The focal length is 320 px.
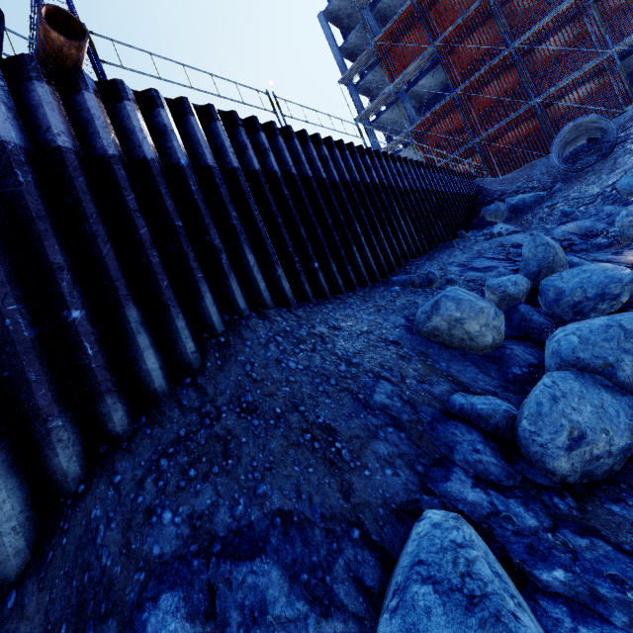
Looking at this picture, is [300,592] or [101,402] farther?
[101,402]

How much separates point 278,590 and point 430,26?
110 ft

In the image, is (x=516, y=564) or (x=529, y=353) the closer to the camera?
(x=516, y=564)

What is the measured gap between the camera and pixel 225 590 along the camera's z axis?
2316mm

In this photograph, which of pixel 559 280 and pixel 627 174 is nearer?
pixel 559 280

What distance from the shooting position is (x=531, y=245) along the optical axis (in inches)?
272

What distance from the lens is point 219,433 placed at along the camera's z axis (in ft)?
11.0

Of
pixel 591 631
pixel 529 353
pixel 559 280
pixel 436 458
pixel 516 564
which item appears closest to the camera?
pixel 591 631

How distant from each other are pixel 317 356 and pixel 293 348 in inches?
14.4

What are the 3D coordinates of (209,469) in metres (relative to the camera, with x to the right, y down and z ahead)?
(-1.04, 1.48, 3.06)

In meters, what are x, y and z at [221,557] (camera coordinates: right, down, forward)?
(-0.75, 1.89, 2.48)

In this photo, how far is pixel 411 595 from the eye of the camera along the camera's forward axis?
5.67ft

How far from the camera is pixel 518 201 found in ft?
45.0

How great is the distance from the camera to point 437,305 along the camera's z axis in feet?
14.8

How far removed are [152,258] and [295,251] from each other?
2747 mm

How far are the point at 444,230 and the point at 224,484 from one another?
38.8 ft

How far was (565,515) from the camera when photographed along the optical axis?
8.83 ft

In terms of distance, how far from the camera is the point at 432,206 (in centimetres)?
1177

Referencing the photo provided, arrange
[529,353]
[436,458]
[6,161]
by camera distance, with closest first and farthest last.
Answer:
[436,458]
[6,161]
[529,353]

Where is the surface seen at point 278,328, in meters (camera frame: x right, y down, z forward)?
(-0.57, 0.18, 4.73)

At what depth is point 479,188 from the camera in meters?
16.7

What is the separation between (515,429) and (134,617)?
3643 millimetres

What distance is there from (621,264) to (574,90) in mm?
23684
